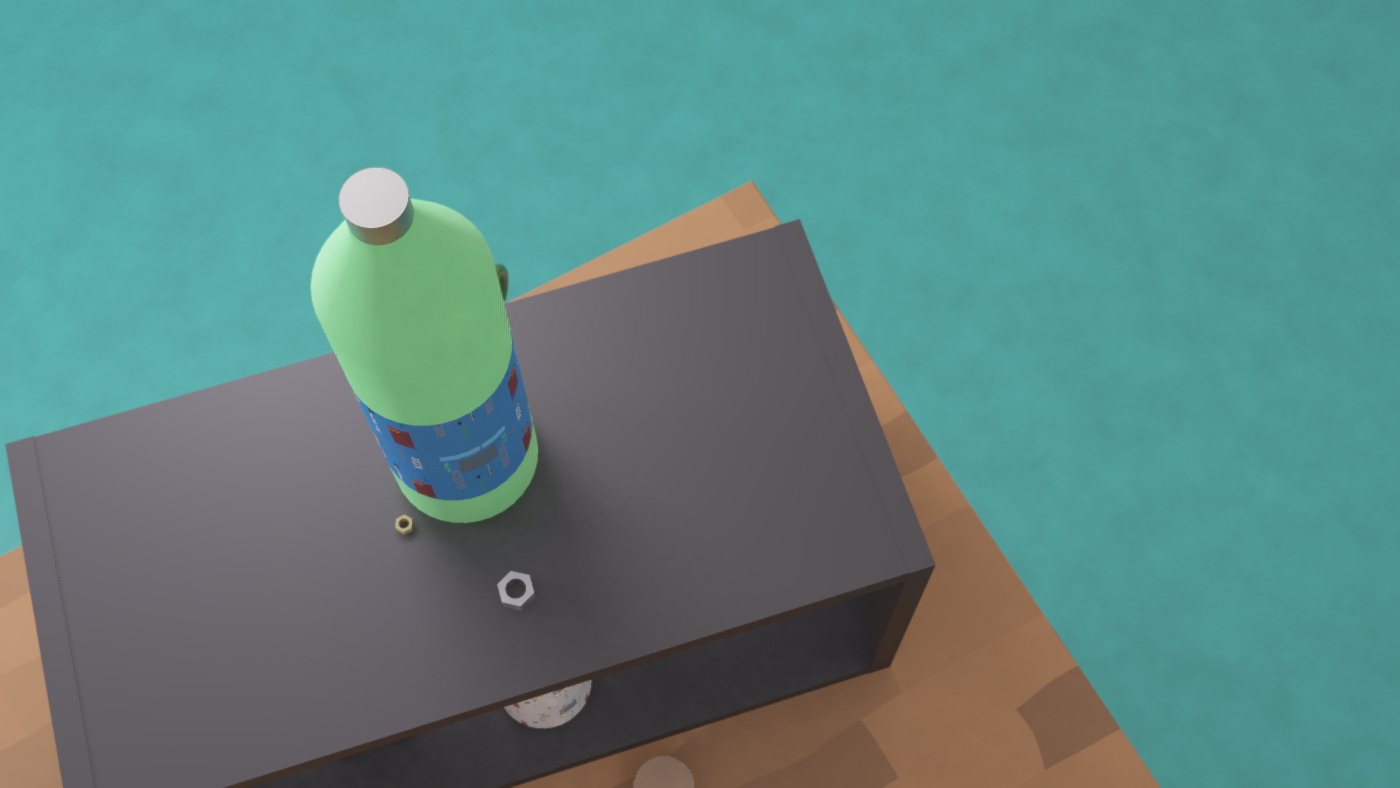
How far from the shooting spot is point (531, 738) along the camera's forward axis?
1.171 m

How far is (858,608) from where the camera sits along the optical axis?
1.169m

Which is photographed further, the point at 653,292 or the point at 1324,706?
the point at 1324,706

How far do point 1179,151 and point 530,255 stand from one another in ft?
2.838

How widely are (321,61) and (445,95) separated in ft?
0.588

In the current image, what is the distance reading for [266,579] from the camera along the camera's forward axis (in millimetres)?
975

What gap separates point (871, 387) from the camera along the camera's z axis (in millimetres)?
1296

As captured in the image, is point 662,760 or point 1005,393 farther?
point 1005,393

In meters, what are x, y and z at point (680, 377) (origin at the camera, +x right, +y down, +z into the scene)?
(-0.012, -0.010, 1.026)

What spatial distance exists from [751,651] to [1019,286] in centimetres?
103.5

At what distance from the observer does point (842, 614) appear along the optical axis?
1.207 metres

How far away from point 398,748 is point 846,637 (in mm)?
329

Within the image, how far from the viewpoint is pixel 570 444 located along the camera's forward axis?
100.9 centimetres

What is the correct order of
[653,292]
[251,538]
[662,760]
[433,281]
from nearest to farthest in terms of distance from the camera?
[433,281] → [251,538] → [653,292] → [662,760]

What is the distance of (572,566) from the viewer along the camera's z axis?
978 millimetres

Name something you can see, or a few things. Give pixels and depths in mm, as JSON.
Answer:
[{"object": "nut", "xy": [509, 582], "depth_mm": 967}]

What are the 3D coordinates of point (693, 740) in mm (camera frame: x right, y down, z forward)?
(-5, 249, 1188)

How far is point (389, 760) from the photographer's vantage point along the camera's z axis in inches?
45.86
